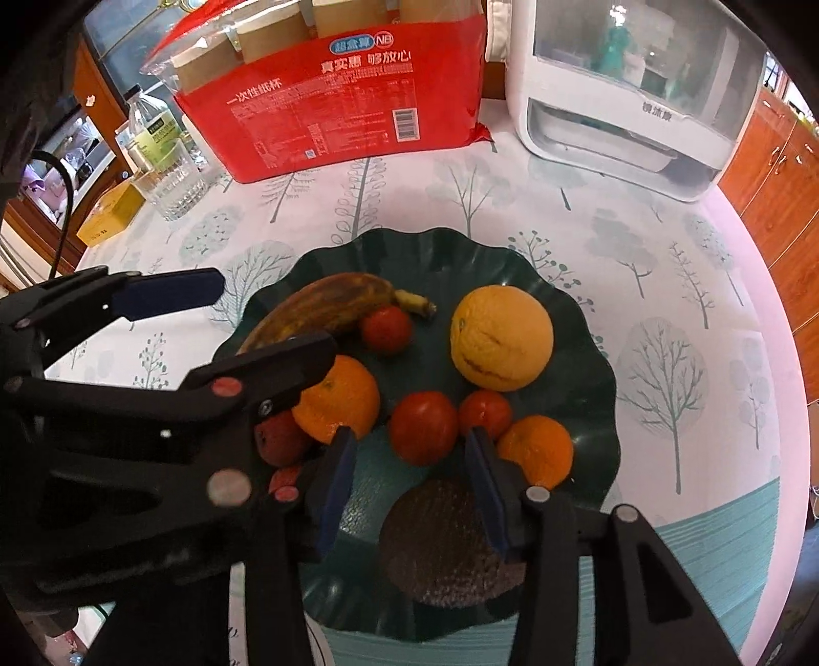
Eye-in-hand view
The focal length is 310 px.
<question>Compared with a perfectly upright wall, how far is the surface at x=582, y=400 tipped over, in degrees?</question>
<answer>66</answer>
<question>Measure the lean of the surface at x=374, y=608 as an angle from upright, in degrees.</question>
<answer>53</answer>
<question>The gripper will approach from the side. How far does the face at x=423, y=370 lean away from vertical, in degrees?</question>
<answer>88</answer>
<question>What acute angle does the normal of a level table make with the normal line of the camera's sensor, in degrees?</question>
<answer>26</answer>
